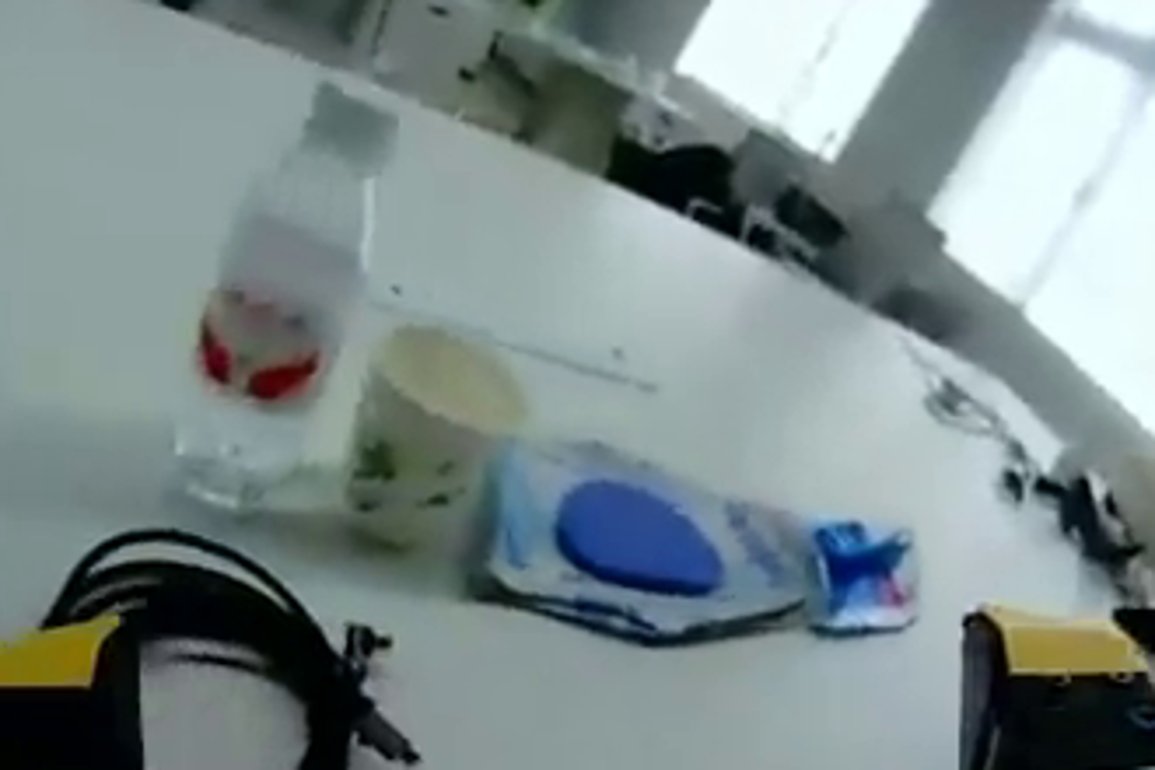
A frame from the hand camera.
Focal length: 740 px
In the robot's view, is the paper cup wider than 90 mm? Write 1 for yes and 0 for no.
0
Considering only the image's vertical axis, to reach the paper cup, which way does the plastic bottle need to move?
down
